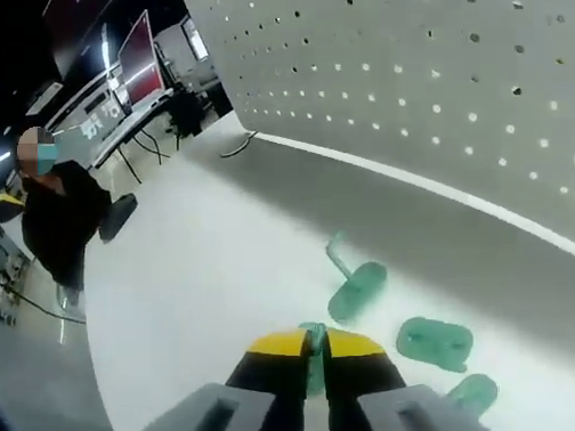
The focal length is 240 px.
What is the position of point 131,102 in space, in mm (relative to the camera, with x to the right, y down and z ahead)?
(-559, -392, 649)

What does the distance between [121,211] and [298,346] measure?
1.361 feet

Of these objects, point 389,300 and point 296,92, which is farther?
point 296,92

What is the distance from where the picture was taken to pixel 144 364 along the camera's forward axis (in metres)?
0.160

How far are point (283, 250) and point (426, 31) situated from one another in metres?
0.185

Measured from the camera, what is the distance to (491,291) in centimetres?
10.5

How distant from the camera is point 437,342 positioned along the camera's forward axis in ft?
0.330

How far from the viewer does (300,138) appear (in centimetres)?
27.2

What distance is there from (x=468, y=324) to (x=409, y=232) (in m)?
0.080

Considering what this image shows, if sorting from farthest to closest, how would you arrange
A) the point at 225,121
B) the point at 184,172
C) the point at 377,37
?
the point at 225,121
the point at 184,172
the point at 377,37

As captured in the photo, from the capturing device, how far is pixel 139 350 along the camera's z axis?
6.76 inches

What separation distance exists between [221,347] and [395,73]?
22.5 cm

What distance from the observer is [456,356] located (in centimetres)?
9.1

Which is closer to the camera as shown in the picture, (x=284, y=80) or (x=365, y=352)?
(x=365, y=352)

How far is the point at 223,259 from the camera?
0.210m

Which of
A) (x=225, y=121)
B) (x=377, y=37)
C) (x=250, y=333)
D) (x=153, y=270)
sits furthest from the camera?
(x=225, y=121)

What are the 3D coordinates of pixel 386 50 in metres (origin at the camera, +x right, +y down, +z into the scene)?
(0.060, -0.107, 0.119)

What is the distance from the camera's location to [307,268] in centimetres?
17.3

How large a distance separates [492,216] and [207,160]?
1.249ft

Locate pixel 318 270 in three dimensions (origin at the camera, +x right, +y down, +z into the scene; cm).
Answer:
(2.2, 4.0, 16.8)

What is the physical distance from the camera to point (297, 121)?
25.2cm

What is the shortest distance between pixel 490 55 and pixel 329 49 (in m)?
0.117

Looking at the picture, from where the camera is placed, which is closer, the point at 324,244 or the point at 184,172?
the point at 324,244
